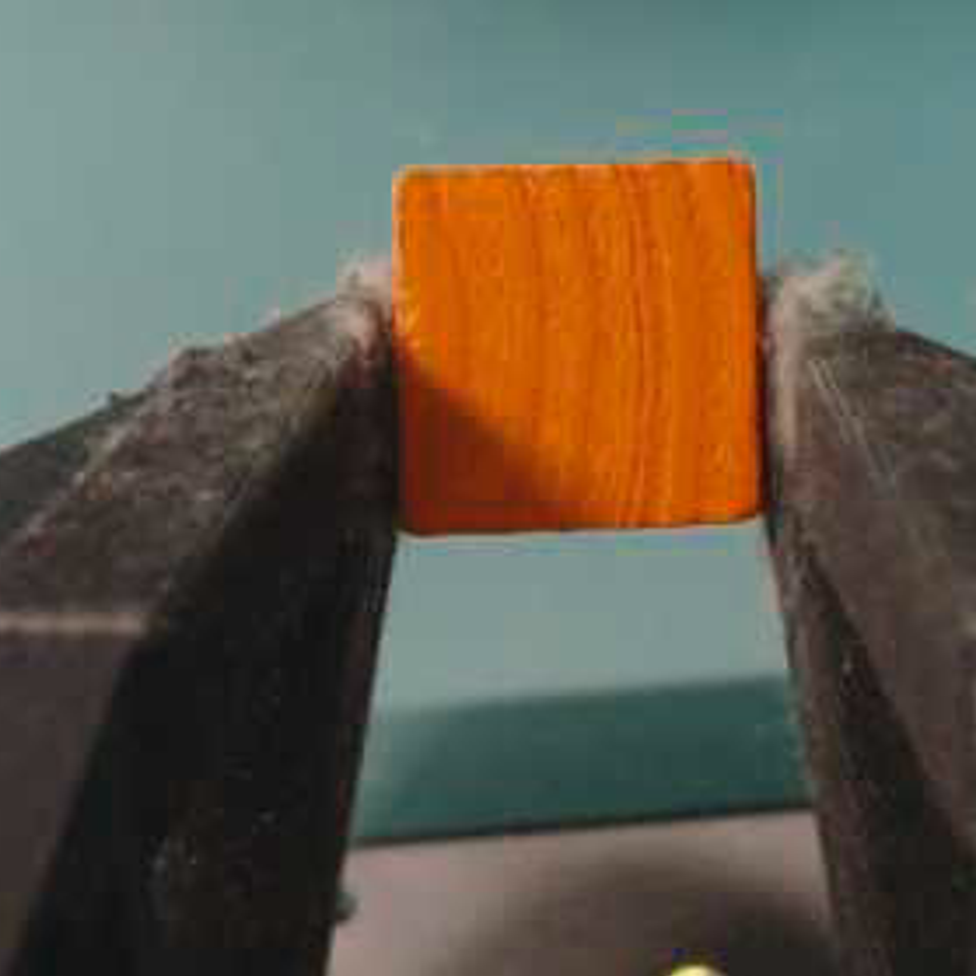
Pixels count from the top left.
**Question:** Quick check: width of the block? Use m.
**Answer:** 0.024

